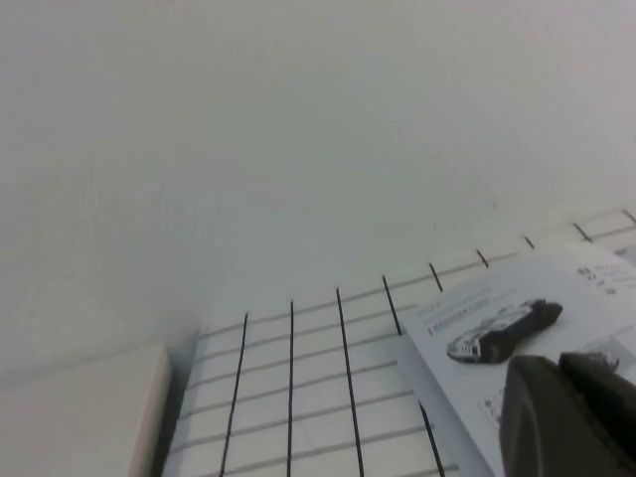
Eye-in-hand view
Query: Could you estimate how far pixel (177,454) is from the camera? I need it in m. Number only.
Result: 0.457
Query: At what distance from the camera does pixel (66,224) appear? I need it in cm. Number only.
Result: 57.4
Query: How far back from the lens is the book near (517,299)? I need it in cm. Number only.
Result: 46.0
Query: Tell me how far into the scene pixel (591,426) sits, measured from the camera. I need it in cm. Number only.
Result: 8.3
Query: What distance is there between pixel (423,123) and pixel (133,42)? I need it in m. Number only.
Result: 0.268
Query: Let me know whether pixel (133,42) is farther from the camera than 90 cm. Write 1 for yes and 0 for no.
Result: 0
